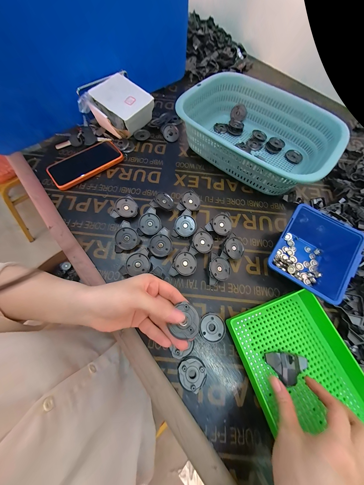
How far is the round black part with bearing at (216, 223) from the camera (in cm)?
33.4
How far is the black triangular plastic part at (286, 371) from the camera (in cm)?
23.6
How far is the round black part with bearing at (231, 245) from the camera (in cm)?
31.7
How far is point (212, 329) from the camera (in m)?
0.26
